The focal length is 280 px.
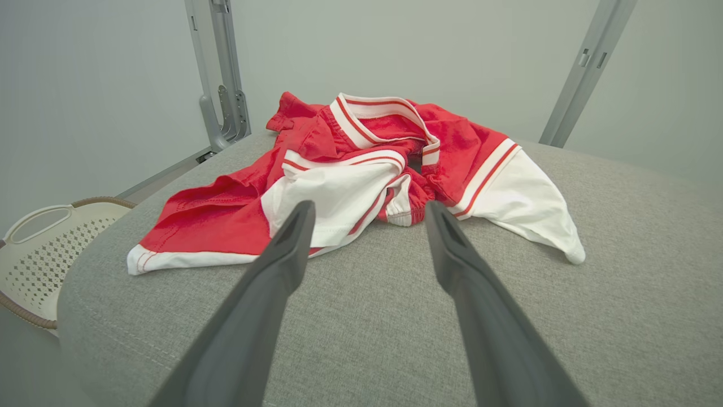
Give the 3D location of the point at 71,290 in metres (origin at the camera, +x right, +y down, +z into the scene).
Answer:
(-0.245, 0.080, 0.220)

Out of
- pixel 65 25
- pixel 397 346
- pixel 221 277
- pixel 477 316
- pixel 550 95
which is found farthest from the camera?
pixel 550 95

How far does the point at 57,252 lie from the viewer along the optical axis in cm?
51.7

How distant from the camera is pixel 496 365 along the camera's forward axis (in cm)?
5.7

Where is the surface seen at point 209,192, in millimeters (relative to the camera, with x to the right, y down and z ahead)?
(-145, -3, 263)

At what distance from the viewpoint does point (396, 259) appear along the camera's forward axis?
0.232 m

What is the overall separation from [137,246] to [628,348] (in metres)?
0.377

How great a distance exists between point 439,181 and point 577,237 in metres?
0.130

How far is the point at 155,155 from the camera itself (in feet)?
2.581

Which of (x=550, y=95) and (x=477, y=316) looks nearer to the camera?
(x=477, y=316)

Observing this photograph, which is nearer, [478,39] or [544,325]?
[544,325]

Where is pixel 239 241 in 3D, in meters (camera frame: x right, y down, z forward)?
(-0.098, 0.037, 0.221)

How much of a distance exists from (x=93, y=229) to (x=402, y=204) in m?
0.700

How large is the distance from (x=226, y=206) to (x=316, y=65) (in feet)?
2.286

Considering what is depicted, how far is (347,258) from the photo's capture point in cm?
22.9

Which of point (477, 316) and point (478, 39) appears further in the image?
point (478, 39)

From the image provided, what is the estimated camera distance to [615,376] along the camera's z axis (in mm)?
171

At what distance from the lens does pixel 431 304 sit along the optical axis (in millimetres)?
205

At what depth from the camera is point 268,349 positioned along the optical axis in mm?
69

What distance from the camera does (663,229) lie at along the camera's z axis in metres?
0.276

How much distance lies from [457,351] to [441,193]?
0.129 metres

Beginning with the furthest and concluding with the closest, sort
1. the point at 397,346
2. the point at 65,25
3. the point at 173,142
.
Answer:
1. the point at 173,142
2. the point at 65,25
3. the point at 397,346

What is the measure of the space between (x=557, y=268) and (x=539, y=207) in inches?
2.22
